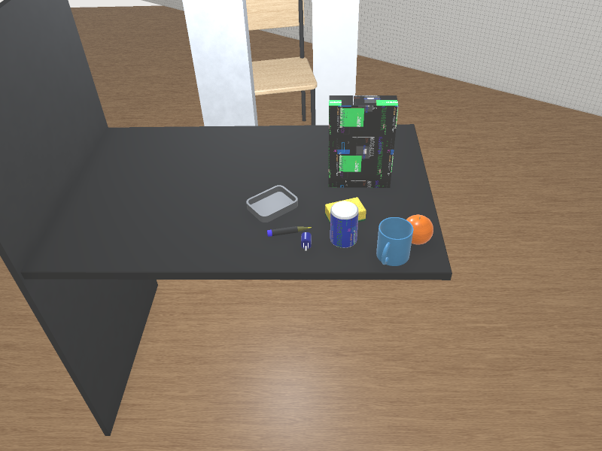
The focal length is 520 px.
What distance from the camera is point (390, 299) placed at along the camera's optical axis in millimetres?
2411

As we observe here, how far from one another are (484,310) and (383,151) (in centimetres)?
118.1

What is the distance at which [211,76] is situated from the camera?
2.673 m

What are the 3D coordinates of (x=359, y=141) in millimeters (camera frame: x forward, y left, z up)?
(1498, -168, 242)

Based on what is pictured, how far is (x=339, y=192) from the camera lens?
159.2 centimetres

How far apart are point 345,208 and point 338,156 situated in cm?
23.6

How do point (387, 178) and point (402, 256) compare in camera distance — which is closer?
point (402, 256)

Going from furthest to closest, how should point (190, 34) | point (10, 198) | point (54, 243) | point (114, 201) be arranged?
1. point (190, 34)
2. point (114, 201)
3. point (54, 243)
4. point (10, 198)

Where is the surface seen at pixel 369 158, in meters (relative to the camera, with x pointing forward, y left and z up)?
(1.535, -0.203, 0.197)

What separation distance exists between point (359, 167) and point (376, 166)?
0.169 ft

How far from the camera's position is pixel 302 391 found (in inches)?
81.44

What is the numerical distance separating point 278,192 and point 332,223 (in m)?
0.294

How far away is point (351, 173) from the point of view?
61.93 inches

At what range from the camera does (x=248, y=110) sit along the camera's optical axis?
2799mm

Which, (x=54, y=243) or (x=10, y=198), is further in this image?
(x=54, y=243)

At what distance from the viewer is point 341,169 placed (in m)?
1.566

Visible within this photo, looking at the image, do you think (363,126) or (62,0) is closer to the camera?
(363,126)

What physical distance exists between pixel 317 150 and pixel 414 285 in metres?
1.010

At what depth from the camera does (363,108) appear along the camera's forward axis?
4.682 ft

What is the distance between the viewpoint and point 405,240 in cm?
129.8

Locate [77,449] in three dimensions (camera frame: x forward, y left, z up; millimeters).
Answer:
(1921, 825, -828)

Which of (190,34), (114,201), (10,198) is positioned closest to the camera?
(10,198)

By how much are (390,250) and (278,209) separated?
361mm
